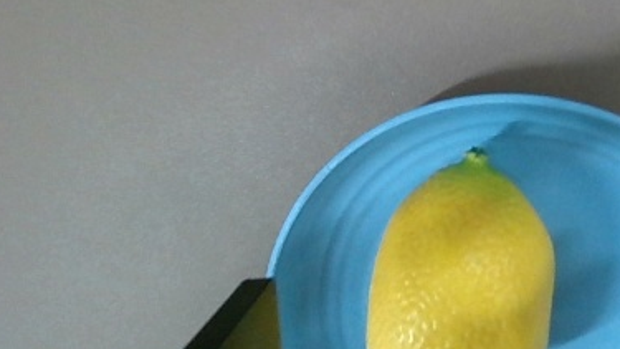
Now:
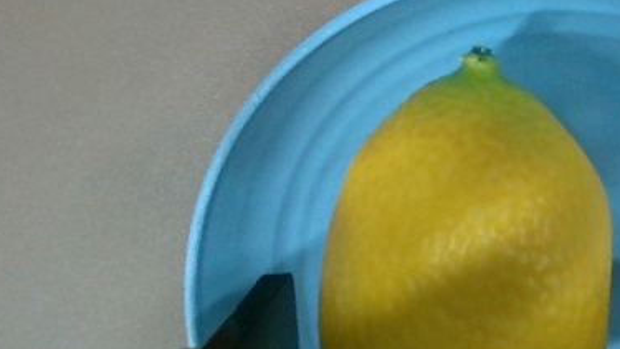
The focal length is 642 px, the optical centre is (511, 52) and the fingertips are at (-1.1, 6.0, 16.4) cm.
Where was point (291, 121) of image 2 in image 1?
[345, 183]
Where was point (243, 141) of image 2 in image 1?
[313, 196]
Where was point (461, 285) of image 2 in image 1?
[460, 300]
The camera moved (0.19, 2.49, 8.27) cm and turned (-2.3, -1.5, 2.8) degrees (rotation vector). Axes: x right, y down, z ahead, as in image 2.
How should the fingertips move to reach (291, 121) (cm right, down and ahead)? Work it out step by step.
Same point in image 1: (345, 183)
Lens distortion: small
Corrected for the turn = (345, 183) rotated by (2.3, 1.5, -2.8) degrees = (370, 163)
Disparity in x = 370 − 291 = 79 px
Pixels from centre = 370 − 511 = -141 px
Depth = (focal length × move right − pixels from centre × move ahead) ÷ disparity = (642 × 0.19 − (-141) × 8.27) ÷ 79 = (121.98 − (-1166.07)) ÷ 79 = 1288.05 ÷ 79 = 16.3 cm
Right of the camera = (x − centre x) × depth ÷ focal length = (291 − 511) × 16.3 ÷ 642 = -5.6 cm
Down from the camera = (y − centre y) × depth ÷ focal length = (121 − 52) × 16.3 ÷ 642 = 1.8 cm
Offset = (right, down, depth) − fingertips = (-5.6, 1.8, 16.3) − (-1.1, 6.0, 16.4) = (-4.5, -4.2, -0.1) cm
Between the fingers? no
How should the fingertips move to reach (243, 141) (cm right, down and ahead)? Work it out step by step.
Same point in image 1: (313, 196)
Lens distortion: small
Corrected for the turn = (313, 196) rotated by (2.3, 1.5, -2.8) degrees = (339, 177)
Disparity in x = 339 − 243 = 96 px
Pixels from centre = 339 − 511 = -172 px
Depth = (focal length × move right − pixels from centre × move ahead) ÷ disparity = (642 × 0.19 − (-172) × 8.27) ÷ 96 = (121.98 − (-1422.44)) ÷ 96 = 1544.42 ÷ 96 = 16.1 cm
Right of the camera = (x − centre x) × depth ÷ focal length = (243 − 511) × 16.1 ÷ 642 = -6.7 cm
Down from the camera = (y − centre y) × depth ÷ focal length = (141 − 52) × 16.1 ÷ 642 = 2.2 cm
Offset = (right, down, depth) − fingertips = (-6.7, 2.2, 16.1) − (-1.1, 6.0, 16.4) = (-5.6, -3.8, -0.3) cm
Between the fingers? no
